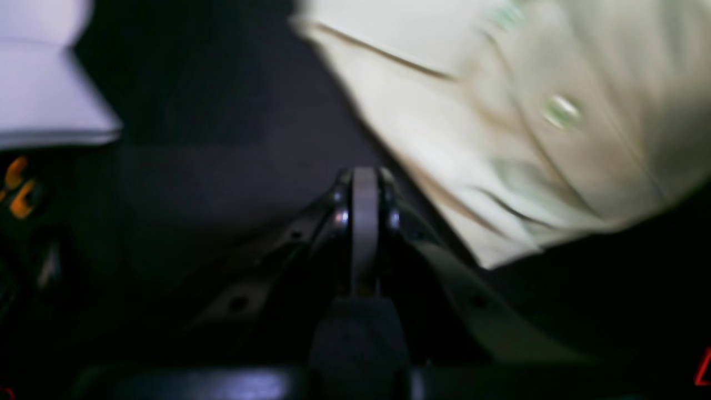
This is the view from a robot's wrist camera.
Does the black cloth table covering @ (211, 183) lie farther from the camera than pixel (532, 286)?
Yes

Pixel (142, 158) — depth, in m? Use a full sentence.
The range from the camera to pixel (142, 158) is 0.303 m.

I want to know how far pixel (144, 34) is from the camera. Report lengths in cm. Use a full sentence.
From the lens, pixel (144, 34) is about 26.8 cm away.

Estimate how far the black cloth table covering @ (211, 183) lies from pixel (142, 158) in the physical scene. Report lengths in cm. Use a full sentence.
Taking depth into account, pixel (142, 158) and the black cloth table covering @ (211, 183) are 9.0 cm apart.

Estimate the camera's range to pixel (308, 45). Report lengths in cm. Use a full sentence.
The distance between the lens and pixel (308, 45) is 21.6 cm.

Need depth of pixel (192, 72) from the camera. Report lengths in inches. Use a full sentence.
In camera coordinates, pixel (192, 72) has a depth of 10.1 in.

